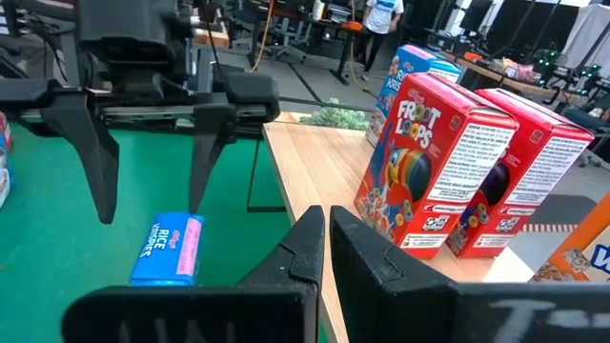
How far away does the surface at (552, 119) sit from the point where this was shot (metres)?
0.203 m
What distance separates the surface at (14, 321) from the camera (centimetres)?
27.0 cm
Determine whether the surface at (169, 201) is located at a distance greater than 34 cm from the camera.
Yes
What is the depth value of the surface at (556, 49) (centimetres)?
309.5 cm
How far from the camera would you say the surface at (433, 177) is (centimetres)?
19.3 cm
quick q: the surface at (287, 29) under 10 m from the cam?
Yes
